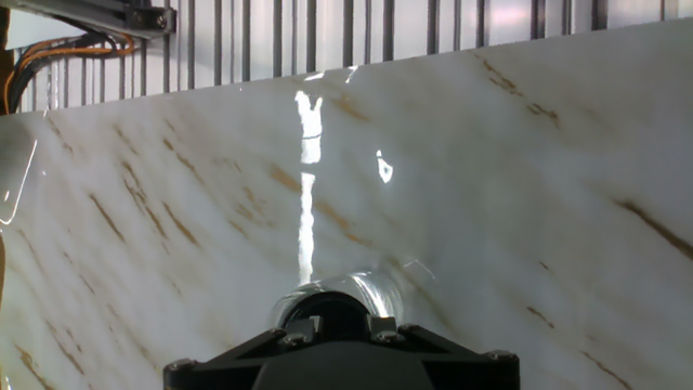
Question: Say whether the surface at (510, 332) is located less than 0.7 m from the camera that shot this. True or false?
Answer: true

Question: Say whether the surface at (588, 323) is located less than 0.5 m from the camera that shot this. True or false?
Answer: true

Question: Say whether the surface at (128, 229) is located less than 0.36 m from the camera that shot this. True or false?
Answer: false

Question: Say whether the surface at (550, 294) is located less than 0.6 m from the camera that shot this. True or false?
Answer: true

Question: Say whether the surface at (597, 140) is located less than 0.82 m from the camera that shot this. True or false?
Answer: true

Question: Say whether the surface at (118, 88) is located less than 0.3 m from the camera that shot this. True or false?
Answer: false

